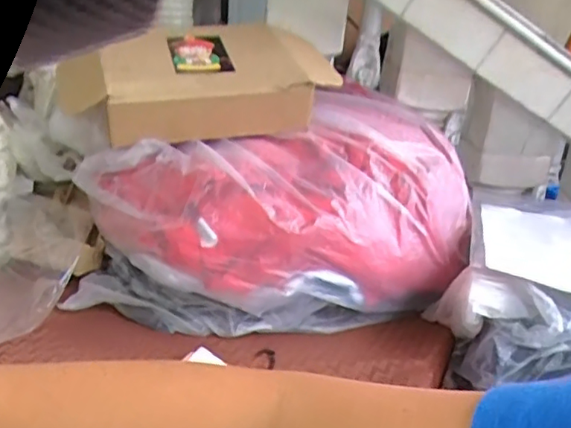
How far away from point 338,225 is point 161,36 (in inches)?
14.55

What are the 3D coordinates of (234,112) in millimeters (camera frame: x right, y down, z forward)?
(-67, -132, 758)

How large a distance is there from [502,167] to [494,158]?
2.1 centimetres

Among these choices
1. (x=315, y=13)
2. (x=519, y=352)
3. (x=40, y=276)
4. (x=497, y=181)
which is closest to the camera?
(x=519, y=352)

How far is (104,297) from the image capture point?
737 millimetres

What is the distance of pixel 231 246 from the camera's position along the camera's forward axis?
669mm

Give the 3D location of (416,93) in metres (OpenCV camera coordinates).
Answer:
(0.226, -0.208, 1.009)

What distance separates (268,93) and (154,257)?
249 millimetres

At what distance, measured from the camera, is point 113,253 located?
2.523ft

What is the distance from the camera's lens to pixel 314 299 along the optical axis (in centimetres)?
71.7

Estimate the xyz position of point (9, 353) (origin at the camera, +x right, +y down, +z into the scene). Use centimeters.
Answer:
(-33.6, 16.9, 69.7)

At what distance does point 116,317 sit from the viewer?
2.483ft

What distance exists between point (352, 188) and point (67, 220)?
0.417m

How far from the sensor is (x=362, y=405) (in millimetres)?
241

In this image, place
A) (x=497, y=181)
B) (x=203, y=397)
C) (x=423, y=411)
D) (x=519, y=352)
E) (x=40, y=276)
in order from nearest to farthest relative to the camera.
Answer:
(x=423, y=411)
(x=203, y=397)
(x=519, y=352)
(x=40, y=276)
(x=497, y=181)

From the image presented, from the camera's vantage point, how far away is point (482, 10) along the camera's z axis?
0.973m

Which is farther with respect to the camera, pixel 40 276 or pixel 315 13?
pixel 315 13

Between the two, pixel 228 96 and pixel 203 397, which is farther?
pixel 228 96

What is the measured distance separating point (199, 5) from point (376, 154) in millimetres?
1833

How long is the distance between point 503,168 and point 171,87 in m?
0.638

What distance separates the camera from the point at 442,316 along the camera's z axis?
798mm

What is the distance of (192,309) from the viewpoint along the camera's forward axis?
2.429 feet
